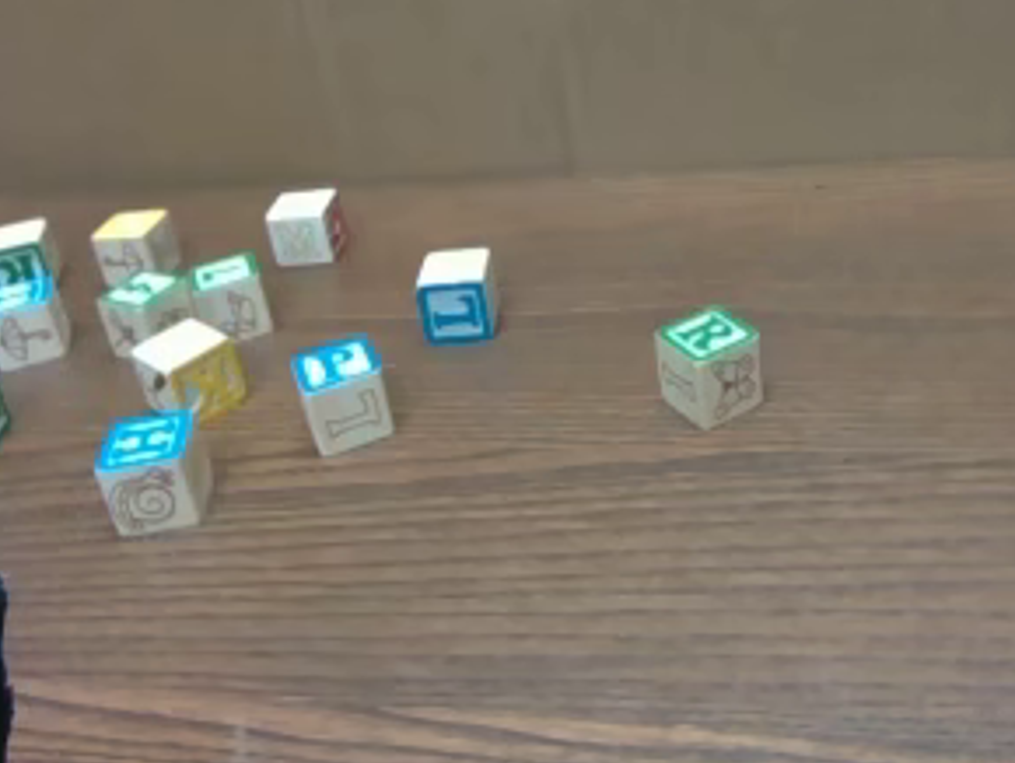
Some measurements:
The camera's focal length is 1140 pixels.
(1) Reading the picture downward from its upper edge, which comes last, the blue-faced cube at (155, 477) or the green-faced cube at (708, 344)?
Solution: The blue-faced cube.
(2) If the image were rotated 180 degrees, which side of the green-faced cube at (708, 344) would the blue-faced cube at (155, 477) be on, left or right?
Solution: Right.
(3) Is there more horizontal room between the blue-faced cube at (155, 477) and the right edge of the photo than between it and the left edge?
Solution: Yes.
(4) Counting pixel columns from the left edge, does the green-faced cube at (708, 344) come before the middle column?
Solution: No.
